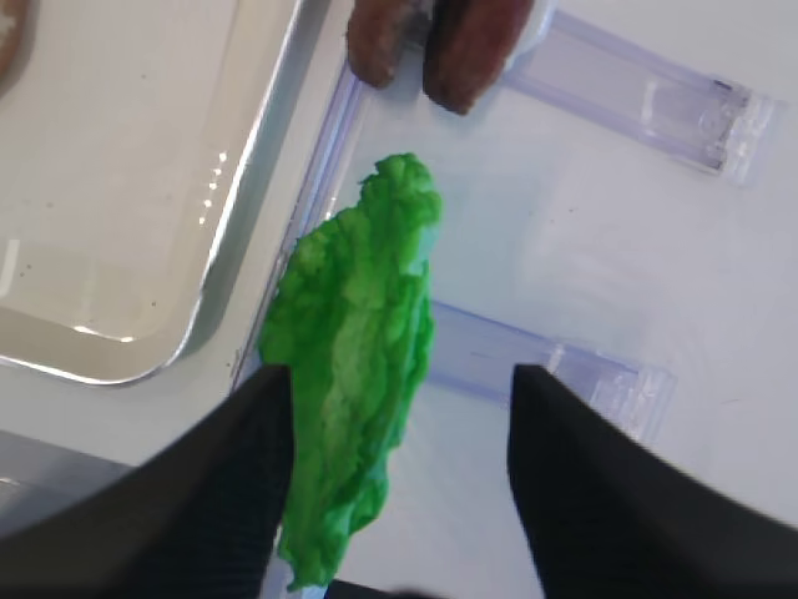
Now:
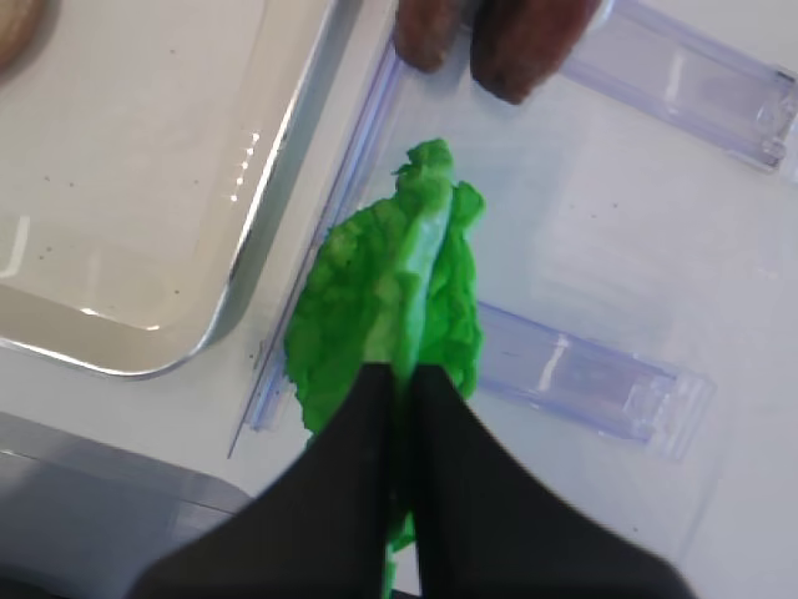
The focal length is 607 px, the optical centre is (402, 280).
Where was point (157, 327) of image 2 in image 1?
[131, 338]
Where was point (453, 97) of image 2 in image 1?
[412, 112]
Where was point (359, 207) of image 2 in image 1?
[327, 217]
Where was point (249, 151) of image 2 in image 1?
[217, 171]
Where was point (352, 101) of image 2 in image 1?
[316, 119]
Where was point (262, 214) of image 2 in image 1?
[233, 227]
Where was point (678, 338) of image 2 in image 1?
[638, 334]
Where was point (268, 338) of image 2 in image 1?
[243, 346]
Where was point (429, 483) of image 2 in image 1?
on the gripper
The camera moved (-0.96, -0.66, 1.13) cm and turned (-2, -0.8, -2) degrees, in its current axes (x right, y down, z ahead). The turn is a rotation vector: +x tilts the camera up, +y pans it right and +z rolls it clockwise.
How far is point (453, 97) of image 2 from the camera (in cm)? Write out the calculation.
Match in image 1: (412, 112)
Lens distortion: small
Without the rotation = (412, 112) rotated by (2, 0.8, 2) degrees = (427, 89)
Disparity in x = 427 - 453 = -26 px
Pixels from centre = 427 - 402 = 25 px
Depth = (focal length * move right - pixels from centre * move ahead) / disparity = (607 * (-0.96) - 25 * 1.13) / (-26) = (-582.72 - 28.25) / (-26) = -610.97 / (-26) = 23.5 cm
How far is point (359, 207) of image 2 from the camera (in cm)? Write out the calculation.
Match in image 1: (327, 217)
Lens distortion: small
Without the rotation = (327, 217) rotated by (2, 0.8, 2) degrees = (338, 193)
Disparity in x = 338 - 359 = -21 px
Pixels from centre = 338 - 402 = -64 px
Depth = (focal length * move right - pixels from centre * move ahead) / disparity = (607 * (-0.96) - (-64) * 1.13) / (-21) = (-582.72 - (-72.32)) / (-21) = -510.4 / (-21) = 24.3 cm
